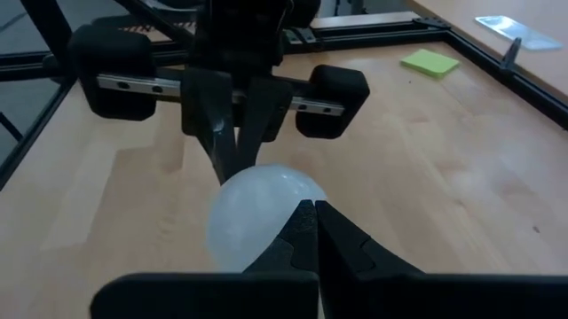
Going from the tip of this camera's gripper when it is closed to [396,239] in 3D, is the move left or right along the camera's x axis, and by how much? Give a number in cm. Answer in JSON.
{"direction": "right", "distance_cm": 9.6}

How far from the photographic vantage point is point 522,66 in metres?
0.523

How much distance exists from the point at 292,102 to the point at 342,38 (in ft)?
1.447

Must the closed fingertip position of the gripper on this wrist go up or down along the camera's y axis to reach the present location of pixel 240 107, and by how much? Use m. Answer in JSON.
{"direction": "up", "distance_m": 0.057}

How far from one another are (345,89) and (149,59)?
130mm

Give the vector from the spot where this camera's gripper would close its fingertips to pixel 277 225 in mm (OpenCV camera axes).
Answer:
(-14, 6, 1)

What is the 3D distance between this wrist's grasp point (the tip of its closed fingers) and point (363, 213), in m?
0.209

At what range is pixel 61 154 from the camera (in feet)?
1.226

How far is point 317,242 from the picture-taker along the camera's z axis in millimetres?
74

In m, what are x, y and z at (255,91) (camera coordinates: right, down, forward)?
(-0.020, -0.044, 0.182)

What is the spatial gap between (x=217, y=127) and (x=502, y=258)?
28.1cm

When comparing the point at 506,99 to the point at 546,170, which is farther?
the point at 506,99

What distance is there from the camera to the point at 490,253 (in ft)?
0.879

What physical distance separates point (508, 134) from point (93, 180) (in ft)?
1.766

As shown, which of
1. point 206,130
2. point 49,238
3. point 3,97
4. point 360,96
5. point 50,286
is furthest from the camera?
point 3,97

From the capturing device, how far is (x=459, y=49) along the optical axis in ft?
1.860

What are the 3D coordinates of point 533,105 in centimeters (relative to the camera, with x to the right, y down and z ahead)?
(37.6, -8.5, 43.5)

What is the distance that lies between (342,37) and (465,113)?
0.944ft

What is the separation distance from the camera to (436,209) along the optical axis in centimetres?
30.4

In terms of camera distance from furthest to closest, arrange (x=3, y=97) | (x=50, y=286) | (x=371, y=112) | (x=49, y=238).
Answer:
(x=3, y=97)
(x=371, y=112)
(x=49, y=238)
(x=50, y=286)

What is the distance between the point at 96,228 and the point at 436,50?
639mm

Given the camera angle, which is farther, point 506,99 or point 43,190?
point 506,99

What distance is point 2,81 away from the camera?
520 mm

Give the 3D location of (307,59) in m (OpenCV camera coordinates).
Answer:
(0.040, -0.194, 0.553)

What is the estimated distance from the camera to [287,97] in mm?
190

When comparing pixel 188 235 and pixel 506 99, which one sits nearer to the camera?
pixel 188 235

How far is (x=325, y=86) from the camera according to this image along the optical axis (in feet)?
0.666
